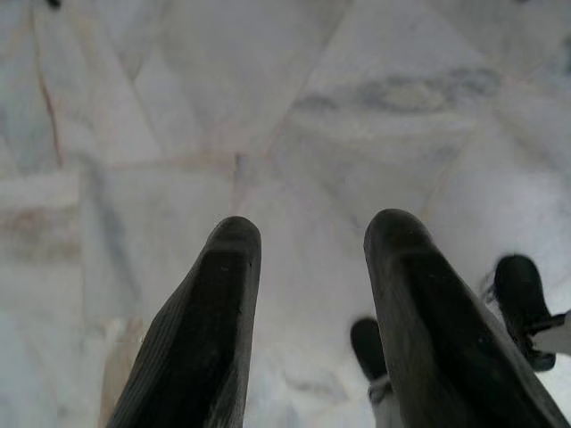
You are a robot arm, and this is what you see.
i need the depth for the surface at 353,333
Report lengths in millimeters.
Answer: about 652 millimeters
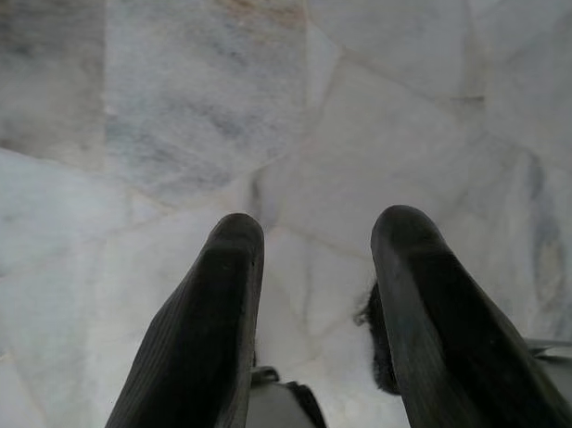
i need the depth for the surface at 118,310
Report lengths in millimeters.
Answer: about 570 millimeters
